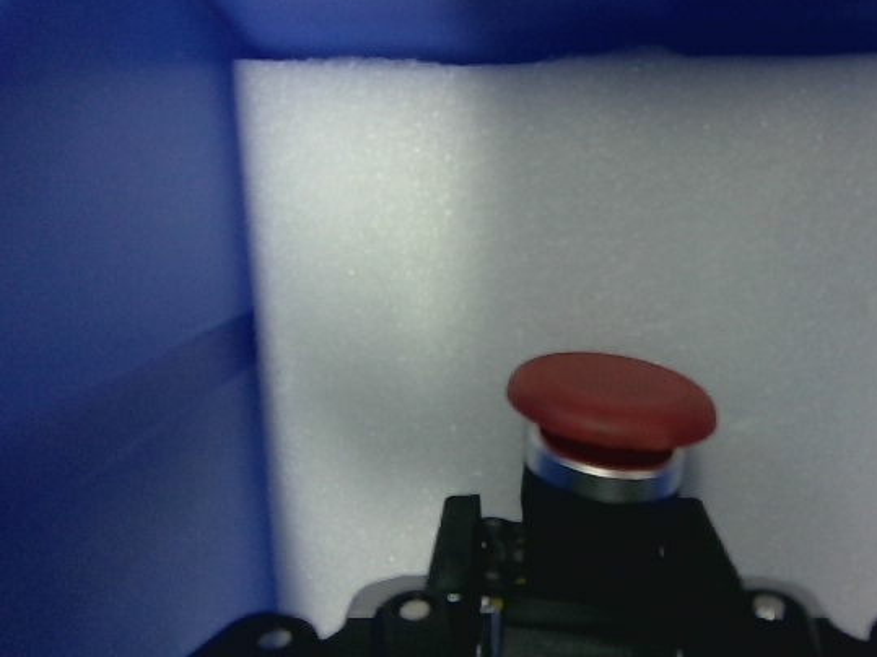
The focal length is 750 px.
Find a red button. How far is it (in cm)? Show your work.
Location: (602, 400)
Edge pixels: (507, 393), (715, 411)
Size in pixels = √((715 − 507)² + (411 − 393)²) = 209 px
Actual size ≈ 4.0 cm
Depth = focal length × actual size ÷ size in pixels = 750 × 4.0 ÷ 209 = 14.4 cm
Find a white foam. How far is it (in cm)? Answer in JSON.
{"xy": [807, 233], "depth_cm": 16.0}
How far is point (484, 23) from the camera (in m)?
0.149
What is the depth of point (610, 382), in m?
0.150
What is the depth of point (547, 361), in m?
0.158
